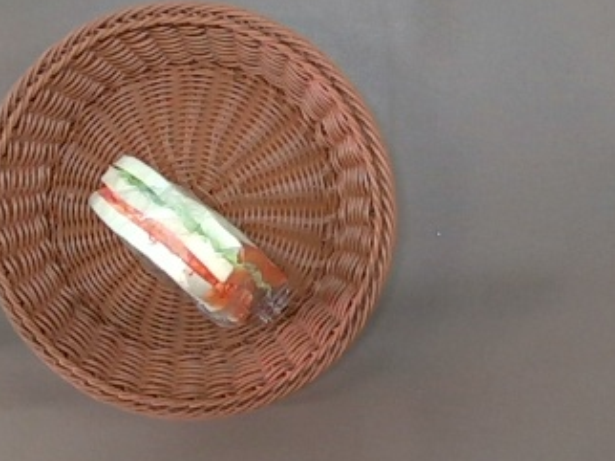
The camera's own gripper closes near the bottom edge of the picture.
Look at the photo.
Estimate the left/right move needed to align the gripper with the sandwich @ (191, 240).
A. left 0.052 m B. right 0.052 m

A

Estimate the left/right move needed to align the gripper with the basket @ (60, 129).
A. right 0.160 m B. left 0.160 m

B

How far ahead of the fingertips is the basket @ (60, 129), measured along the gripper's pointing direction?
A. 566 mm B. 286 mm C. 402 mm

C

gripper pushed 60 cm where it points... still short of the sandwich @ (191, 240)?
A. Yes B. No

B

